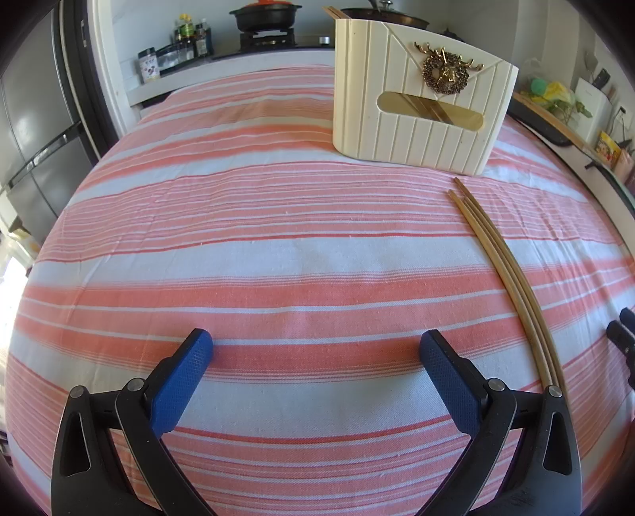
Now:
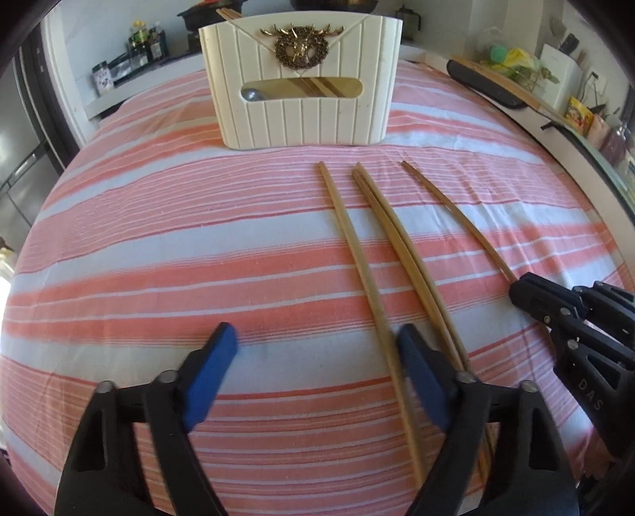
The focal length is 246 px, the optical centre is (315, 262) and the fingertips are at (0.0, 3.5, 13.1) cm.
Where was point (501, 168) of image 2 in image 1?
[563, 206]
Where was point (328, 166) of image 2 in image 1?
[455, 193]
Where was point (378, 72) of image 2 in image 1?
[498, 112]
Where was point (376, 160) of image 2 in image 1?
[485, 192]
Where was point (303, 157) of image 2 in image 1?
[429, 180]
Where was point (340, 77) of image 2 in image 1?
[469, 110]
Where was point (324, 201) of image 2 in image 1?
[464, 227]
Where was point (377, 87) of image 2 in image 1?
[494, 126]
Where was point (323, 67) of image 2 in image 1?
[459, 97]
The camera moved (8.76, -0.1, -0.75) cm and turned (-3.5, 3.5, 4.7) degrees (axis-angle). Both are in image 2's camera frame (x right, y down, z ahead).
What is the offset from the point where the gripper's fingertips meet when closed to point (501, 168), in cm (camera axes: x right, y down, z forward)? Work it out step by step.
Same point in image 1: (563, 206)
Lens distortion: too large to triangulate
Depth ≈ 20.3 cm
Right of the camera ≈ 21.1 cm
Down from the camera ≈ -10.7 cm
Offset = (right, down, depth) − fingertips = (21.1, -10.7, 20.3) − (0.0, 3.5, 13.1) = (21.1, -14.2, 7.2) cm
Is that point where the fingertips would close? no
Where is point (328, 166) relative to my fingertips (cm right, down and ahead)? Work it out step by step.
Same point in image 1: (455, 193)
Lens distortion: too large to triangulate
Depth ≈ 18.6 cm
Right of the camera ≈ 1.0 cm
Down from the camera ≈ -7.7 cm
Offset = (right, down, depth) − fingertips = (1.0, -7.7, 18.6) − (0.0, 3.5, 13.1) = (1.0, -11.2, 5.5) cm
Is that point where the fingertips would close? no
